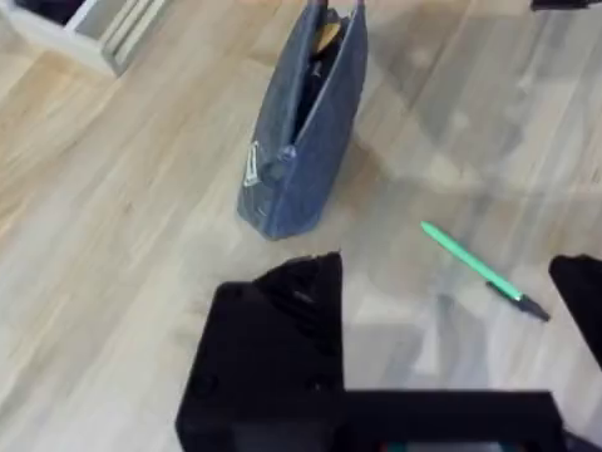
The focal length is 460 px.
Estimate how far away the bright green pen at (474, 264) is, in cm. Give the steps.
True size ≈ 14.4 cm
Opposite edges: (421, 224), (547, 321)
Size in the image = √((547 - 421)² + (321 - 224)²) = 159 px
Distance = focal length × true size / size in the image = 460 × 14.4 / 159 = 41.7 cm
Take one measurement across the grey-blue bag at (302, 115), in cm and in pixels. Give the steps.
True size ≈ 8.1 cm
Opposite edges: (262, 103), (351, 130)
Size in the image = √((351 - 262)² + (130 - 103)²) = 93 px
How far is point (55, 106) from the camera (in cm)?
45.4
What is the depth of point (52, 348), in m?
0.393
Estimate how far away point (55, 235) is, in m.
0.419
